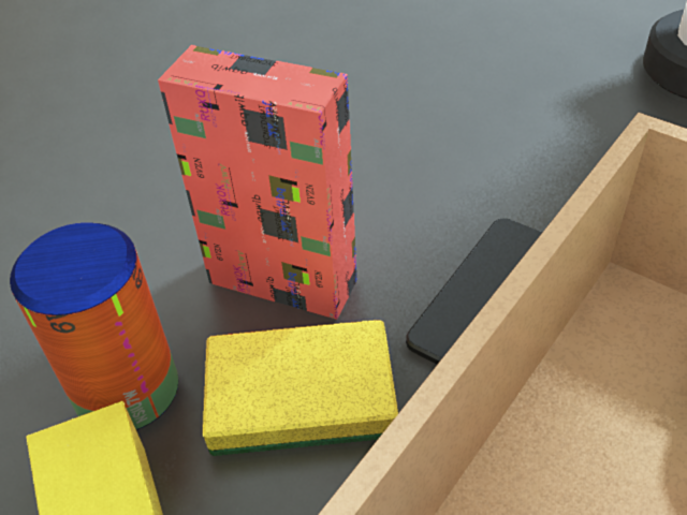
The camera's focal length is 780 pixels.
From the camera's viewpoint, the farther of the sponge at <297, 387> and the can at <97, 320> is the sponge.
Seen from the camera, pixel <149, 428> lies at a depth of 48.0 centimetres.
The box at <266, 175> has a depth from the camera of 45.7 centimetres.
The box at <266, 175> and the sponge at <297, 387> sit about 12.7 centimetres from each other.
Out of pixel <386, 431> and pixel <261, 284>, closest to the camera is pixel <386, 431>.
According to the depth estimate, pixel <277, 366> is 47.8 centimetres from the camera.
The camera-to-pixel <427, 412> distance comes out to 34.0 centimetres.
